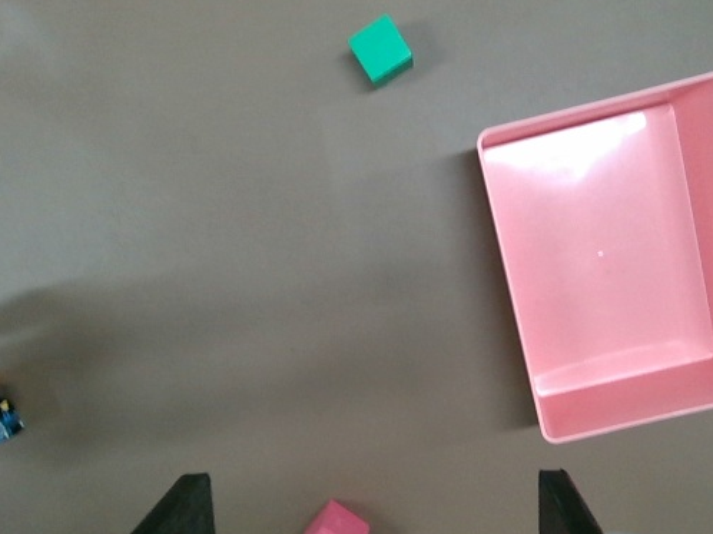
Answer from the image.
Input: So how far away from us is the pink bin in this picture in centimeters? Reply in plain English.
Output: Relative to the camera, the pink bin sits at a depth of 62.2 cm.
Input: Determine the physical width of the green cube. I need it in centimeters. Reply in plain English.
Output: A gripper closing on the green cube needs an opening of about 5.0 cm.
Input: what depth is the green cube at
I need it in centimeters. Reply in plain English.
Output: The z-distance from the camera to the green cube is 55.9 cm.
